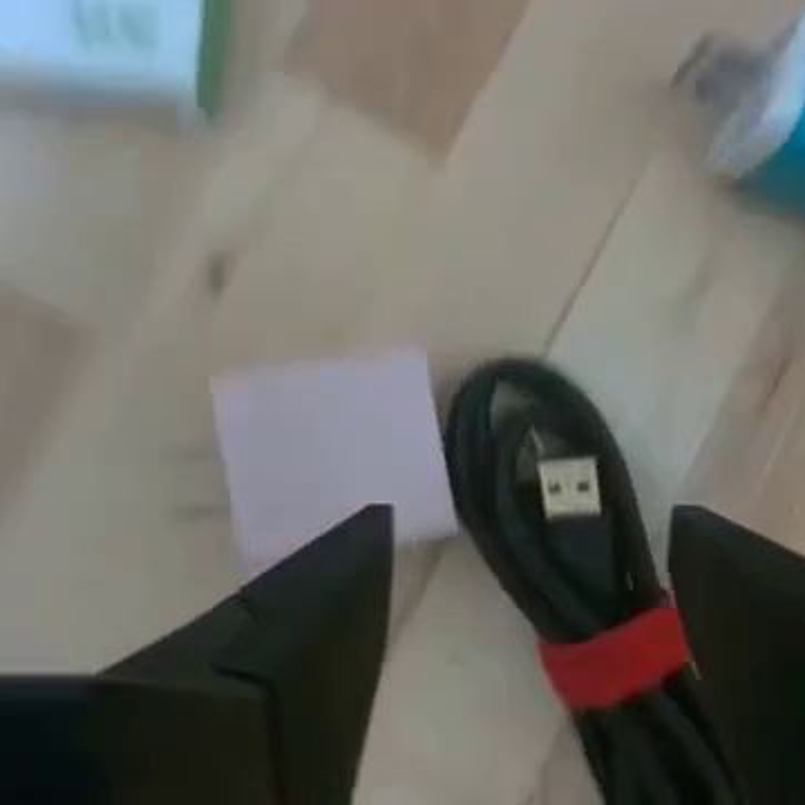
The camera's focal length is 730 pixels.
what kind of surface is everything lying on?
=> a light wooden surface
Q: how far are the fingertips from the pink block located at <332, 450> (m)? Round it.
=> Roughly 0.05 m.
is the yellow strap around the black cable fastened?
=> the strap around the black cable is actually red, not yellow, and it's wrapped around it.
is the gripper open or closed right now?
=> it's open
